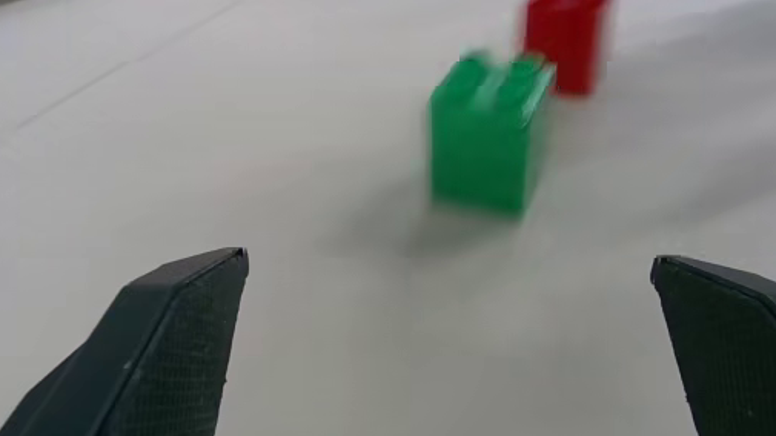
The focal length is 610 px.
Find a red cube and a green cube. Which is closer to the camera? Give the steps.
Red cube: at (567, 28), depth ≈ 25.9 cm
Green cube: at (487, 137), depth ≈ 19.5 cm
Depths: 19.5 < 25.9
Answer: green cube
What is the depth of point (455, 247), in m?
0.197
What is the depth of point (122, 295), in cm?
7.5
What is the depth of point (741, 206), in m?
0.204
